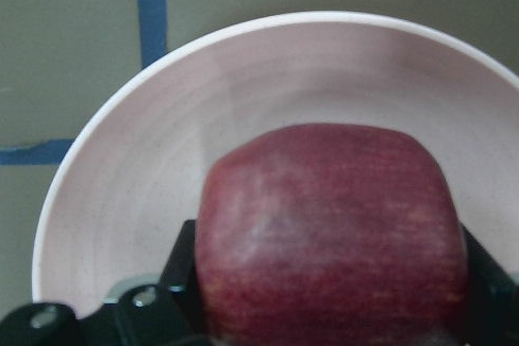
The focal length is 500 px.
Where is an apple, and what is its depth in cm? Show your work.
Position in the image: (332, 257)
Edges: (195, 251), (465, 251)
Size in pixels = 465 - 195 = 270 px
Real size: about 6.5 cm
Depth = focal length * real size / size in pixels = 500 * 6.5 / 270 = 12.0 cm
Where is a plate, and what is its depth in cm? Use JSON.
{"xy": [255, 77], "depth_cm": 16.8}
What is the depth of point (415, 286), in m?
0.11
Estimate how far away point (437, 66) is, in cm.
16.2
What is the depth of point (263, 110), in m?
0.18
